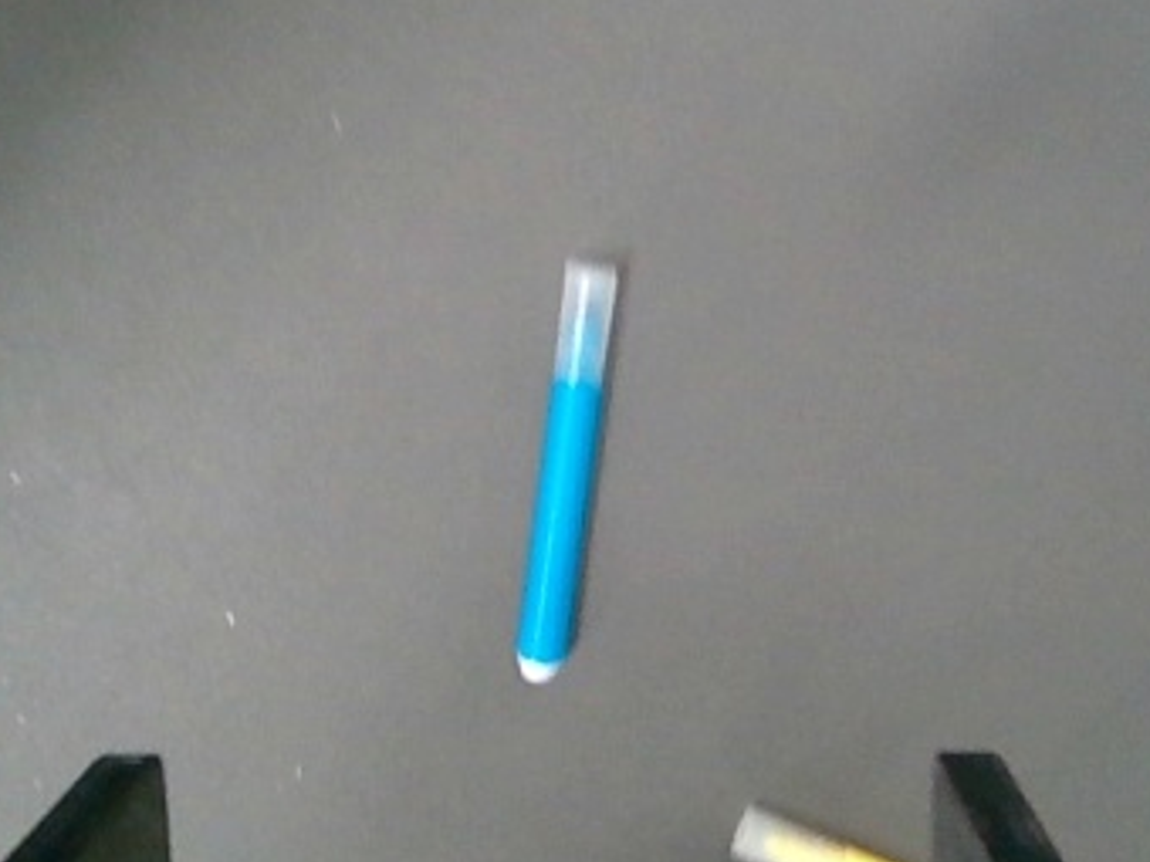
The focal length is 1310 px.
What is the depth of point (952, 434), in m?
0.40
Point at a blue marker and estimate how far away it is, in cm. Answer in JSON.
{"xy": [590, 282], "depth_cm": 39.9}
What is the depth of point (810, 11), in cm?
38.0
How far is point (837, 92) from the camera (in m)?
0.39
